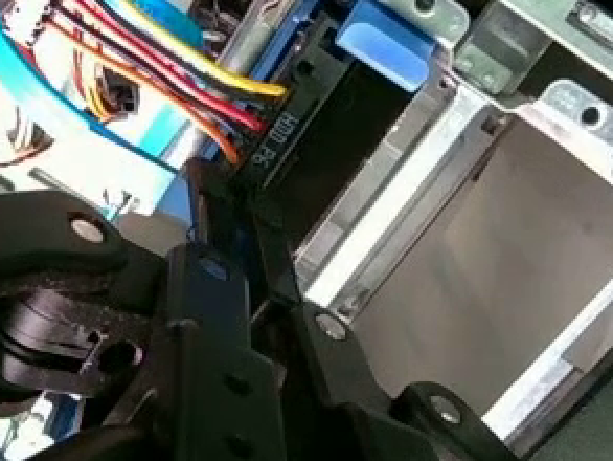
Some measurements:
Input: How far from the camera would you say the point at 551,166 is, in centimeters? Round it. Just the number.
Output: 25
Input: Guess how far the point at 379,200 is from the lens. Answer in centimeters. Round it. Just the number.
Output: 16
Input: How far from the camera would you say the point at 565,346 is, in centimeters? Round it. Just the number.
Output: 16
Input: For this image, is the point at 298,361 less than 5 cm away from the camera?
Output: no
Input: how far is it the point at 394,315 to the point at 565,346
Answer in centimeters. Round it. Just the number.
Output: 15
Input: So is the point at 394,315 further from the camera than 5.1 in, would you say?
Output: yes
